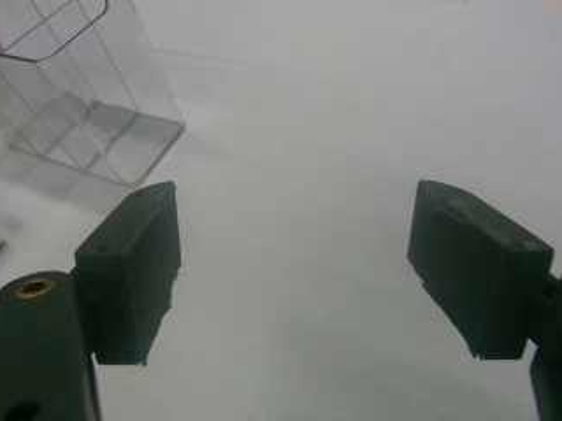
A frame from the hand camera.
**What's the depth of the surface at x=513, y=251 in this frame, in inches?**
2.7 inches.

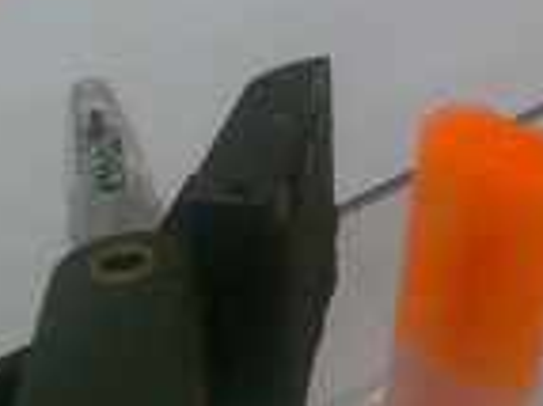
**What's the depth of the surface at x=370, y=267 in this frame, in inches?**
9.0 inches.

